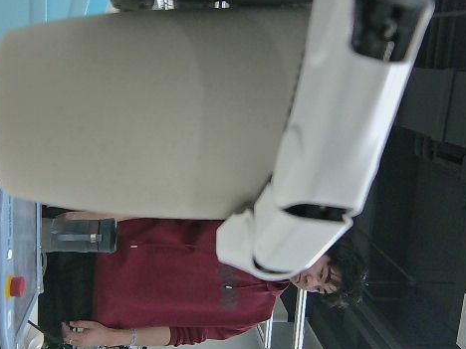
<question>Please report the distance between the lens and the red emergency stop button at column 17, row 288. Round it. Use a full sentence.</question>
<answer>The range from the camera to the red emergency stop button at column 17, row 288 is 66 cm.</answer>
